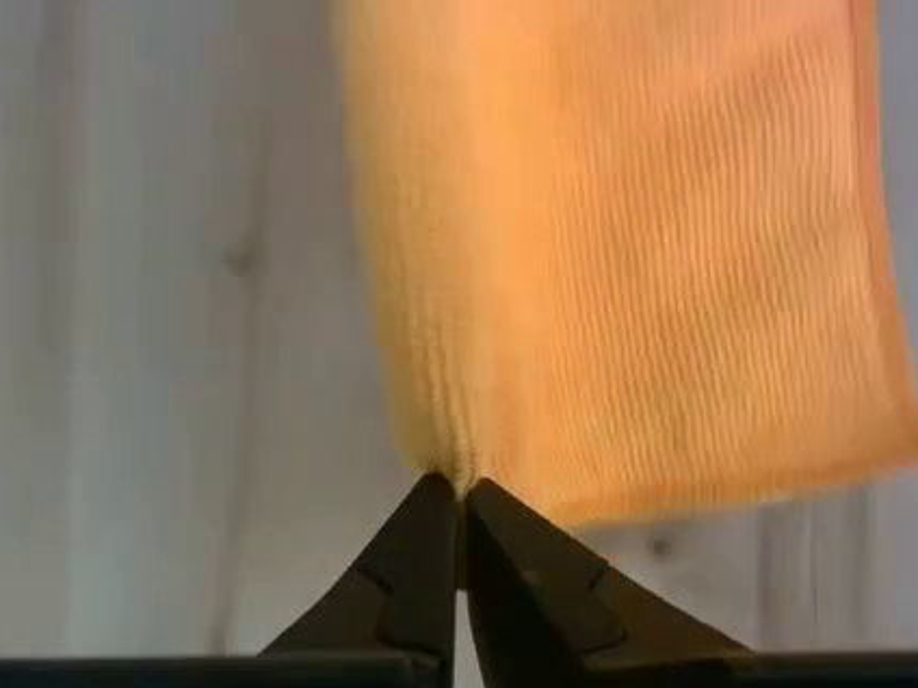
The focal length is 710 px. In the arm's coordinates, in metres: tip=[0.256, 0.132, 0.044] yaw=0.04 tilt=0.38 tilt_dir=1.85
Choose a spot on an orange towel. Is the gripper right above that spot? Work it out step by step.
Orange towel: at (628, 258)
Going straight down, the gripper lands at: (477, 467)
Gap right in the picture ≈ 0.035 m
Gap up in the picture ≈ 0.048 m
Picture right, in the arm's axes = (cos(yaw), sin(yaw)) = (cos(0.04), sin(0.04)) = (0.999, 0.040)
Picture up, in the arm's axes = (-sin(yaw), cos(yaw)) = (-0.040, 0.999)
Move = gap right × picture right + gap up × picture up = 0.035 × (0.999, 0.040) + 0.048 × (-0.040, 0.999) = (0.033, 0.049) m
Target = tip + move = (0.256, 0.132) + (0.033, 0.049) = (0.289, 0.181) m
Length of the move = √(0.033² + 0.049²) = 0.059 m
Lined up (within 0.02 m)? 0.059 ≥ 0.02, so no
